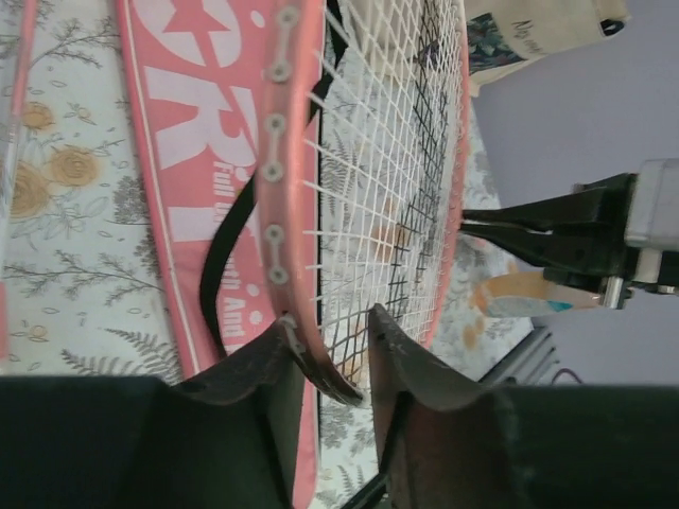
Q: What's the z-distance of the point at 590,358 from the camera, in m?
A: 0.796 m
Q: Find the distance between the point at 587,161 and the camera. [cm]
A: 71.7 cm
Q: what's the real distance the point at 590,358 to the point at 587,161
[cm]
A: 37.7 cm
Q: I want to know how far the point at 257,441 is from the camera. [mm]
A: 63 mm
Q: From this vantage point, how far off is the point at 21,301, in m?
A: 0.256 m
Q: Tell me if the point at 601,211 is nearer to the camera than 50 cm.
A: yes
